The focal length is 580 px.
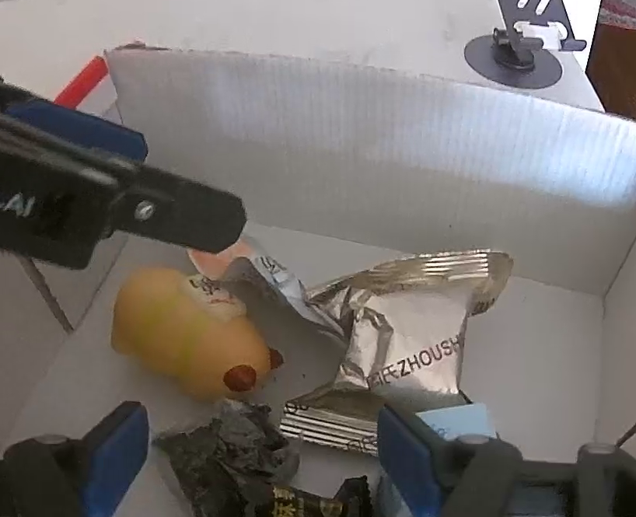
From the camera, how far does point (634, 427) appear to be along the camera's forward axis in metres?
0.19

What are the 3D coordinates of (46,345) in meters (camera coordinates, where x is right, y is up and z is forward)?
(-0.137, -0.044, 0.267)

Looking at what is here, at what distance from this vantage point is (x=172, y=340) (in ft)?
0.77

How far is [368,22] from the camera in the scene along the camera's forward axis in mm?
486

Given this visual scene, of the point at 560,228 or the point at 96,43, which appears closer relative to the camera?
the point at 560,228

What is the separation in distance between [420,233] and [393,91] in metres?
0.09

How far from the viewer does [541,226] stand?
268 millimetres

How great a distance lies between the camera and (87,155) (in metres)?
0.12

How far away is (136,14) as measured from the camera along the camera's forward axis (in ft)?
1.73

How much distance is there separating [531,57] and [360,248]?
9.99 inches

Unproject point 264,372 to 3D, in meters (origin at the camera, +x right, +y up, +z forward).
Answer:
(-0.022, -0.048, 0.241)

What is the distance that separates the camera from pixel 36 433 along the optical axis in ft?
0.81

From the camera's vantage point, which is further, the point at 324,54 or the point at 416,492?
the point at 324,54

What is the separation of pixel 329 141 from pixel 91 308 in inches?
6.08

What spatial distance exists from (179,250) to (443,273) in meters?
0.15

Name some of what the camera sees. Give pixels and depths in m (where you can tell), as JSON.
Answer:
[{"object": "small blue card", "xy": [465, 420]}, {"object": "black snack packet", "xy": [278, 502], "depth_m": 0.190}]

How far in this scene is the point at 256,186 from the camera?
1.018 ft

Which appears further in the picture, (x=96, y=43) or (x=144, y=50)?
(x=96, y=43)
